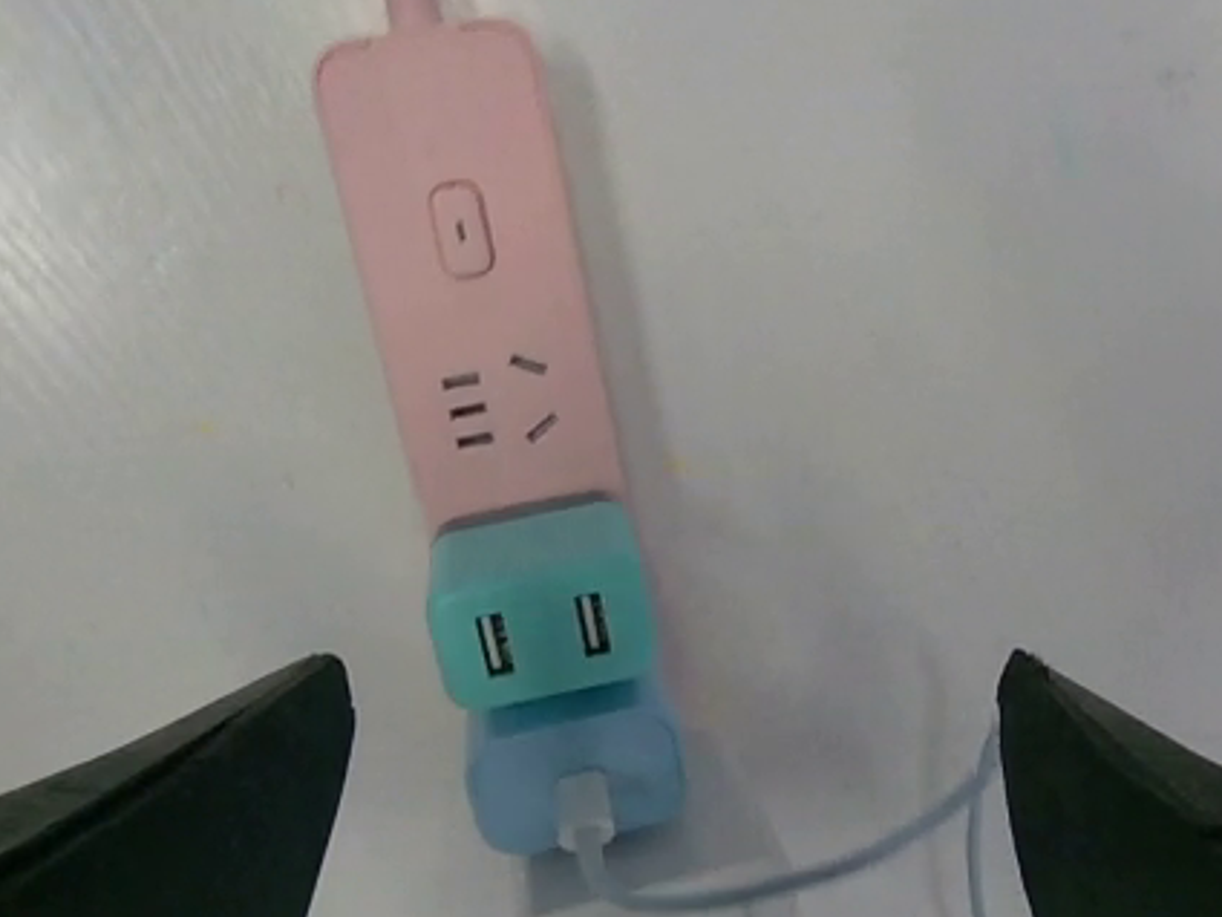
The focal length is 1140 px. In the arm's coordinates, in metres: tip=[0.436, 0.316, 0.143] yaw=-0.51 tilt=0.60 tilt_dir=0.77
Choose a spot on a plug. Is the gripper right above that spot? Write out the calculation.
Plug: pixel (543, 612)
Where the gripper would land: (618, 545)
Error right in the image ≈ -0.015 m
Error up in the image ≈ -0.011 m
Image right, in the arm's axes = (cos(yaw), sin(yaw)) = (cos(-0.51), sin(-0.51)) = (0.873, -0.488)
Image up, in the arm's axes = (-sin(yaw), cos(yaw)) = (0.488, 0.873)
Move = error right × image right + error up × image up = -0.015 × (0.873, -0.488) + (-0.011) × (0.488, 0.873) = (-0.018, -0.002) m
Target = tip + move = (0.436, 0.316) + (-0.018, -0.002) = (0.418, 0.314) m
Length of the move = √((-0.018)² + (-0.002)²) = 0.018 m
Lined up (within 0.02 m)? 0.018 < 0.02, so yes
